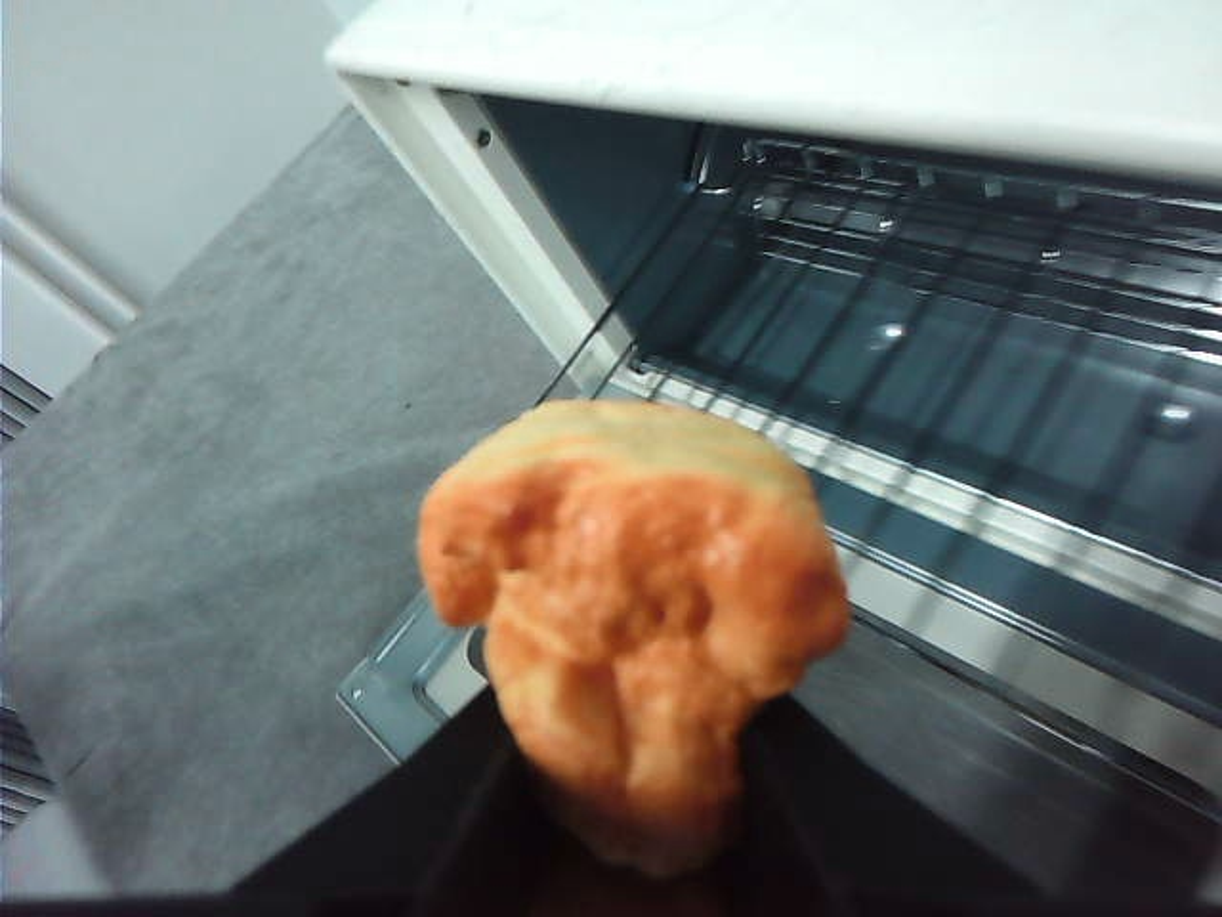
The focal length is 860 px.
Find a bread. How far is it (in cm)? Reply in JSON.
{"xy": [629, 614], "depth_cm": 8.3}
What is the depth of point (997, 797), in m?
0.254
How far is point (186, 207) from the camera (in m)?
1.329
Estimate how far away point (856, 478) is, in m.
0.288
